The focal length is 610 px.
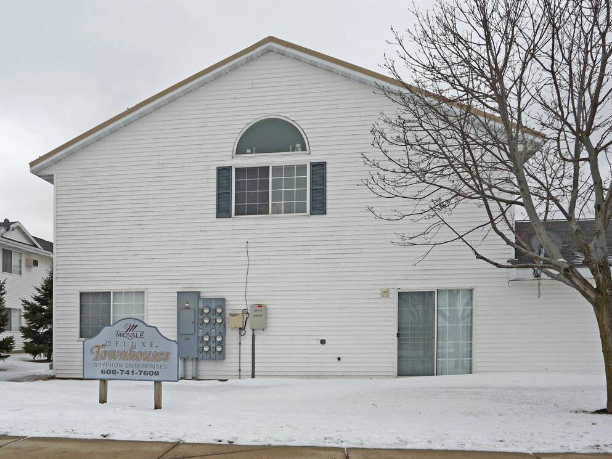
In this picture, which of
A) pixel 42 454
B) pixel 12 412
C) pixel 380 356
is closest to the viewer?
pixel 42 454

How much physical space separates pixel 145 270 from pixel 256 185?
3357 mm

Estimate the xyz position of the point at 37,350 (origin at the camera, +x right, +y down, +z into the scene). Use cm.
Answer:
(-910, 412, 2032)

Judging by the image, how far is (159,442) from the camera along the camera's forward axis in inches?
286

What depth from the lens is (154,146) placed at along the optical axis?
1482cm

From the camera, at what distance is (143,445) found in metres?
7.12

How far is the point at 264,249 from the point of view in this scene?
14.2 metres

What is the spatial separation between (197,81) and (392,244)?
6.10 meters

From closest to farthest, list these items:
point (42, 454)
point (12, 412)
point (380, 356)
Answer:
point (42, 454), point (12, 412), point (380, 356)

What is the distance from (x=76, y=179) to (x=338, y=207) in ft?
21.6

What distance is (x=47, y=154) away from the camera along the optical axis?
49.0 ft

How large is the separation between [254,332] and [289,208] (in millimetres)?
3001

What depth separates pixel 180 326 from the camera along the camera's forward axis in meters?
14.3

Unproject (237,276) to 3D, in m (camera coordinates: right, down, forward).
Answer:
(-1.60, 1.11, 14.19)

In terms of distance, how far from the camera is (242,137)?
14.6 m

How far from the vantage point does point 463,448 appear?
7.14m

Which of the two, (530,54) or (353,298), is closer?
(530,54)

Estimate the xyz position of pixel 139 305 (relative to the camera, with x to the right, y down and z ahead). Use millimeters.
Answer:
(-4049, 1844, 14661)

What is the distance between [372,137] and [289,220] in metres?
2.71

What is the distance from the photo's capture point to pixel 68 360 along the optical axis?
48.1 feet

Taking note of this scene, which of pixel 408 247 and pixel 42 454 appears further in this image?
pixel 408 247

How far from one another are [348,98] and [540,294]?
242 inches

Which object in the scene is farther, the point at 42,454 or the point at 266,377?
the point at 266,377
